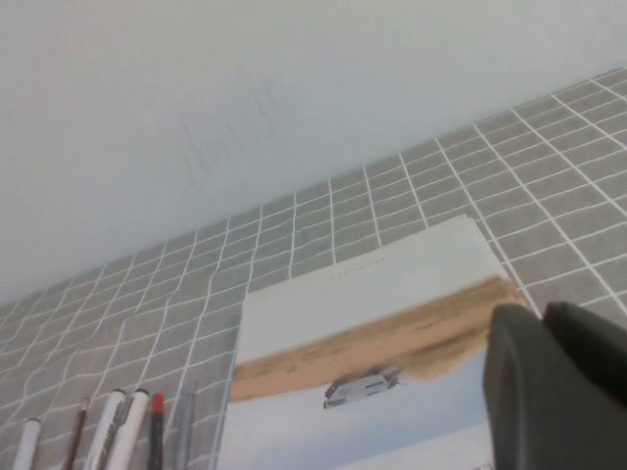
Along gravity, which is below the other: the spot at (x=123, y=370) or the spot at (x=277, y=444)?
the spot at (x=123, y=370)

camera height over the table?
27cm

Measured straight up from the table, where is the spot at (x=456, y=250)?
2cm

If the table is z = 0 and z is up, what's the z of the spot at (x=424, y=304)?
2cm

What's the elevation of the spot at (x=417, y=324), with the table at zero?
2cm

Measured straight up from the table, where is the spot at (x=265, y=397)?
2cm

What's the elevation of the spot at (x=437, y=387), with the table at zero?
2cm

